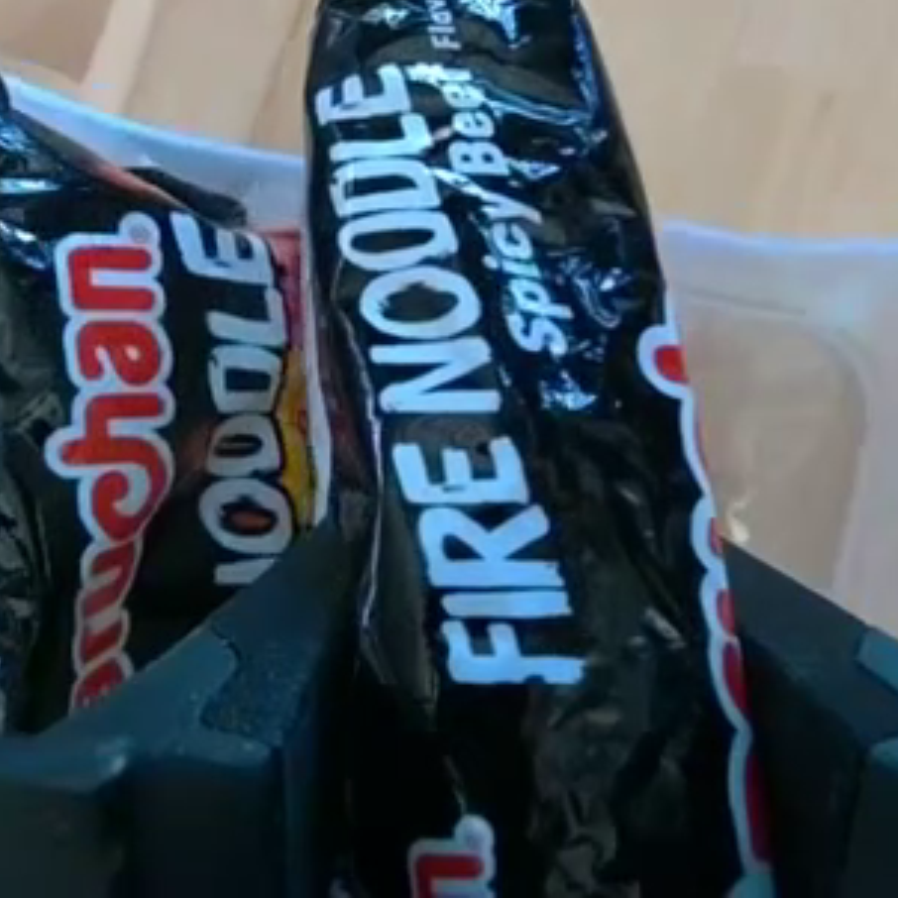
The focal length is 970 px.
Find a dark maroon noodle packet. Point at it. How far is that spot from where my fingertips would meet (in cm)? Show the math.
Where the fingertips would meet: pixel (499, 540), depth ≈ 11.0 cm
Dark maroon noodle packet: pixel (551, 753), depth ≈ 6.9 cm
Ahead = object depth − fingertip depth = 6.9 − 11.0 = -4.1 cm
Right of the fingertips ≈ 0.0 cm
Down from the fingertips ≈ 0.8 cm
Total distance = √(ahead² + right² + down²) = √((-4.1)² + 0.0² + 0.8²) = 4.2 cm
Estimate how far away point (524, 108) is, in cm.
8.7
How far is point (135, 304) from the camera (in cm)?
12.5
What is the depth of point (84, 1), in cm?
22.9
